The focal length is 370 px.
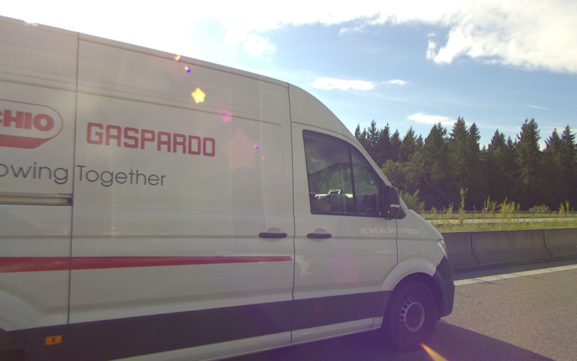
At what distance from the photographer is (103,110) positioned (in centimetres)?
253

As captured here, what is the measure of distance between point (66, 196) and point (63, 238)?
0.84ft

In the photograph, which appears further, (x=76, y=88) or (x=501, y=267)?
(x=501, y=267)

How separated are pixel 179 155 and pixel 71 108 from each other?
708mm

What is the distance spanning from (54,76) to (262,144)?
4.78ft

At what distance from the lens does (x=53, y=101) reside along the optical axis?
2.40m

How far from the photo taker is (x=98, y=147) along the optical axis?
249 cm

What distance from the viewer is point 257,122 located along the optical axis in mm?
3080

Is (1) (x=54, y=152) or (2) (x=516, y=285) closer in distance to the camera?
(1) (x=54, y=152)

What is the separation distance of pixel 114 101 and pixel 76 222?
0.80 metres

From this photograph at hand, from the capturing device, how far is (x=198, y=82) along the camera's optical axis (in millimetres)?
2894

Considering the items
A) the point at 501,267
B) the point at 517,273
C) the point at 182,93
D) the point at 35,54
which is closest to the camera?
the point at 35,54

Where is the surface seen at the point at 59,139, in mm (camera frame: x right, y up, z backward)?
(-1425, 241, -2389)

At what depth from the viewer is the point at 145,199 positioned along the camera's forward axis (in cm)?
259

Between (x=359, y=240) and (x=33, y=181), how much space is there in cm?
253

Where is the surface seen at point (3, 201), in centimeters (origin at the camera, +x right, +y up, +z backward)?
(-164, -12, -221)

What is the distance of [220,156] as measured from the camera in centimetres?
282

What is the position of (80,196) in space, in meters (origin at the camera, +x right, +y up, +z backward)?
(-1.31, -0.10, -2.39)

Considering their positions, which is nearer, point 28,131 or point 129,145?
point 28,131

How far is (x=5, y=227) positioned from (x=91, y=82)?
99 centimetres

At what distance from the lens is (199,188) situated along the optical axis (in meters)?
2.79

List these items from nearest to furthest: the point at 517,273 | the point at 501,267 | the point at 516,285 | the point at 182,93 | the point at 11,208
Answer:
the point at 11,208, the point at 182,93, the point at 516,285, the point at 517,273, the point at 501,267

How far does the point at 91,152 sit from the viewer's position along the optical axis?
2476 millimetres
